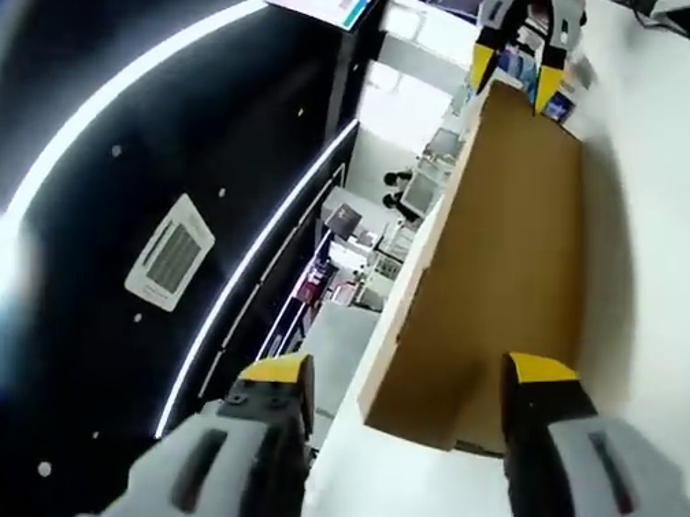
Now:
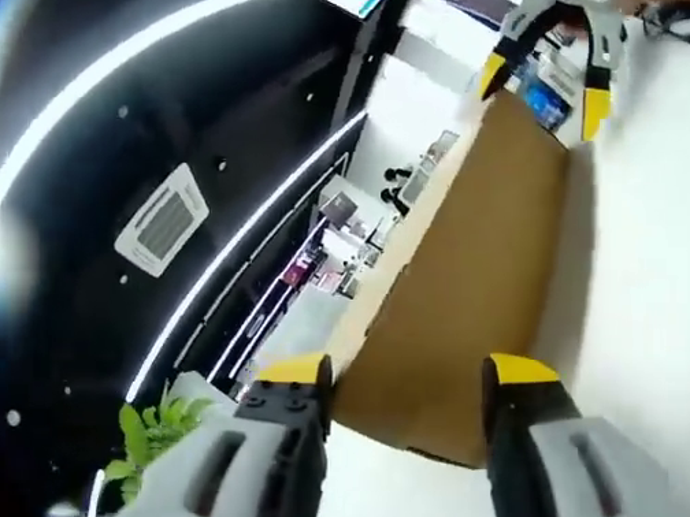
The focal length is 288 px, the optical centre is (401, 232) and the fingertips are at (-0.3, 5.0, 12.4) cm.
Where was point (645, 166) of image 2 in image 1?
[661, 154]
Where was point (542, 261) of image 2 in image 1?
[578, 256]
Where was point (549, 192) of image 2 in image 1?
[568, 184]
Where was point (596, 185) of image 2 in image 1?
[617, 175]
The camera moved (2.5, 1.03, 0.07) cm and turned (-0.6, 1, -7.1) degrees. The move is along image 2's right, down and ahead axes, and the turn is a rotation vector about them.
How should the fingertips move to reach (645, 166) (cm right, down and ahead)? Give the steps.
Same point in image 1: (661, 154)
Lens distortion: too large to triangulate
Depth ≈ 13.4 cm
Right of the camera ≈ 15.9 cm
Down from the camera ≈ -4.3 cm
Offset = (right, down, depth) - fingertips = (15.9, -4.3, 13.4) - (-0.3, 5.0, 12.4) = (16.2, -9.3, 1.0) cm
Between the fingers? no
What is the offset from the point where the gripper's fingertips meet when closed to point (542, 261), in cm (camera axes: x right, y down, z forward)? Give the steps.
Same point in image 1: (578, 256)
Lens distortion: too large to triangulate
Depth ≈ 18.0 cm
Right of the camera ≈ 9.6 cm
Down from the camera ≈ 2.0 cm
Offset = (right, down, depth) - fingertips = (9.6, 2.0, 18.0) - (-0.3, 5.0, 12.4) = (9.9, -3.0, 5.6) cm
Between the fingers? no
